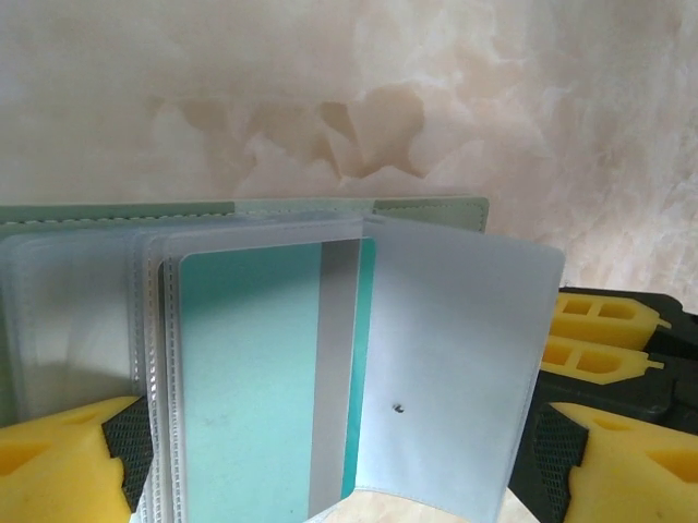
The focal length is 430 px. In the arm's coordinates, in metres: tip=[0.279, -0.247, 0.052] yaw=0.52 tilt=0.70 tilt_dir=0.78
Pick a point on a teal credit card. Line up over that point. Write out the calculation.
Teal credit card: pixel (275, 318)
Going straight down, the gripper lands at: (288, 377)
Gap right in the image ≈ -0.003 m
Gap up in the image ≈ 0.018 m
Image right, in the arm's axes = (cos(yaw), sin(yaw)) = (cos(0.52), sin(0.52)) = (0.868, 0.497)
Image up, in the arm's axes = (-sin(yaw), cos(yaw)) = (-0.497, 0.868)
Move = gap right · image right + gap up · image up = -0.003 · (0.868, 0.497) + 0.018 · (-0.497, 0.868) = (-0.012, 0.014) m
Target = tip + move = (0.279, -0.247) + (-0.012, 0.014) = (0.267, -0.233) m
Distance to move = √((-0.012)² + 0.014²) = 0.018 m
Lined up before the move (within 0.02 m)? 0.018 < 0.02, so yes
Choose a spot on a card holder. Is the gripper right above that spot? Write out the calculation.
Card holder: pixel (461, 300)
Going straight down, the gripper lands at: (288, 377)
Gap right in the image ≈ 0.034 m
Gap up in the image ≈ 0.022 m
Image right, in the arm's axes = (cos(yaw), sin(yaw)) = (cos(0.52), sin(0.52)) = (0.868, 0.497)
Image up, in the arm's axes = (-sin(yaw), cos(yaw)) = (-0.497, 0.868)
Move = gap right · image right + gap up · image up = 0.034 · (0.868, 0.497) + 0.022 · (-0.497, 0.868) = (0.019, 0.036) m
Target = tip + move = (0.279, -0.247) + (0.019, 0.036) = (0.298, -0.211) m
Distance to move = √(0.019² + 0.036²) = 0.041 m
Lined up (within 0.02 m)? 0.041 ≥ 0.02, so no
